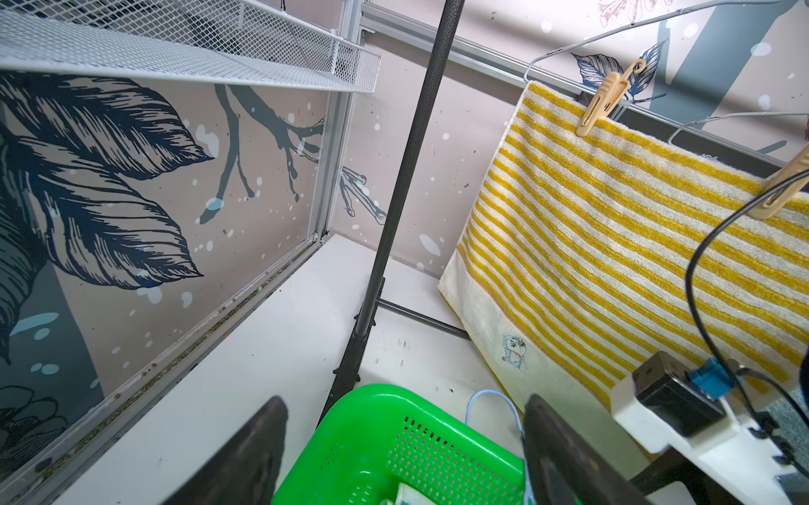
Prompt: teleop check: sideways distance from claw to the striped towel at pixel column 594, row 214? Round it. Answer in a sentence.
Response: In the left-right direction, the striped towel at pixel column 594, row 214 is displaced from the claw by 20 cm right.

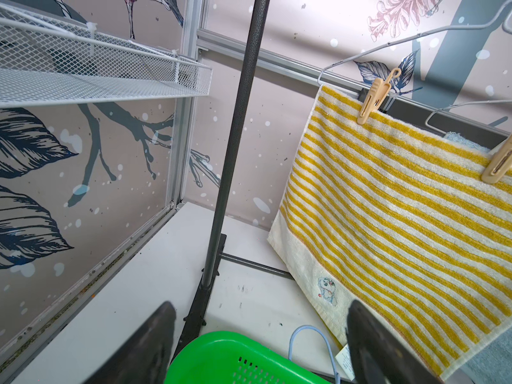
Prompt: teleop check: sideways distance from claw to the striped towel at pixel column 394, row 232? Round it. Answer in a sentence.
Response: In the left-right direction, the striped towel at pixel column 394, row 232 is displaced from the claw by 18 cm right.

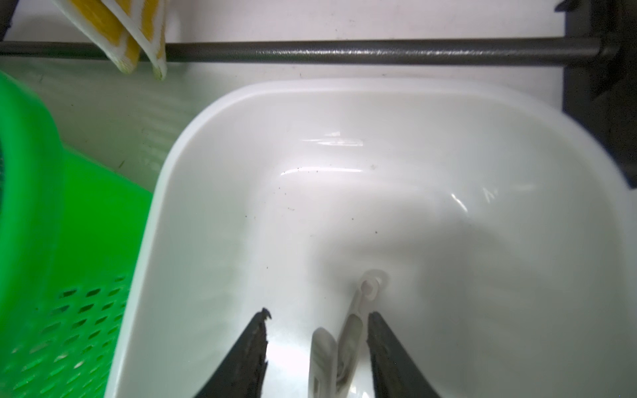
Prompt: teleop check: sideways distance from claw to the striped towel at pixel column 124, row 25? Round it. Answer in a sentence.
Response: In the left-right direction, the striped towel at pixel column 124, row 25 is displaced from the claw by 11 cm left.

